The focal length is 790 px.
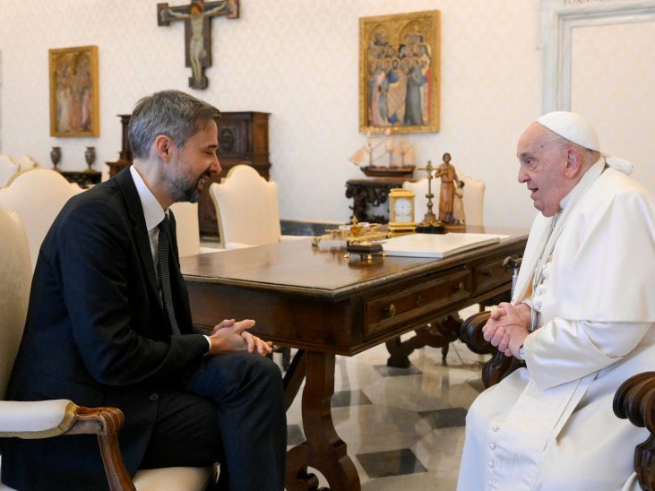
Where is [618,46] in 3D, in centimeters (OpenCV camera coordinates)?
(303, -208, 809)

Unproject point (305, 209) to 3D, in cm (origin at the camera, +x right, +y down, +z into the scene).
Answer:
(-29, -48, 1035)

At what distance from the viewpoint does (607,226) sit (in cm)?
212

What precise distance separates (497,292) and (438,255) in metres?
0.85

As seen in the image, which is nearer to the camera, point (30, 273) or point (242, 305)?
point (30, 273)

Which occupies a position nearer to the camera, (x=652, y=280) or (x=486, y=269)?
(x=652, y=280)

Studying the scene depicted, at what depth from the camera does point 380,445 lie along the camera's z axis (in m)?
3.77

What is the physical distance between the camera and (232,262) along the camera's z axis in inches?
131

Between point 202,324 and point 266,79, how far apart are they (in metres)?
7.88

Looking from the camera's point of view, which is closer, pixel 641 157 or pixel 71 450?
pixel 71 450

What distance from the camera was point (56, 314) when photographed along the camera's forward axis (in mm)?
2007

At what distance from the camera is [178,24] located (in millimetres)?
11224

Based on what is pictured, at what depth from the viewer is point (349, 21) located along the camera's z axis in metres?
9.76

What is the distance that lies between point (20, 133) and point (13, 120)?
0.27 meters

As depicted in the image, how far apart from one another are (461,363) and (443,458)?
5.45 ft

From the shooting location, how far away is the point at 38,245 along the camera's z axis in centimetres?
348

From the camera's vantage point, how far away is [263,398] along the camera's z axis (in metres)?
2.15

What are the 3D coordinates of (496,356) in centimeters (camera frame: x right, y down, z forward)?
(56, 36, 257)

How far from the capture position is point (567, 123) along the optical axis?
227 centimetres

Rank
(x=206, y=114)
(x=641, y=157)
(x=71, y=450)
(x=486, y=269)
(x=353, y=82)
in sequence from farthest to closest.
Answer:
(x=353, y=82) > (x=641, y=157) > (x=486, y=269) > (x=206, y=114) > (x=71, y=450)

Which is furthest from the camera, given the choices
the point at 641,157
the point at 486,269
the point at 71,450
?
the point at 641,157

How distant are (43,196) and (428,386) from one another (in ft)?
8.00

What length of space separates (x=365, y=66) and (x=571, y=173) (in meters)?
7.53
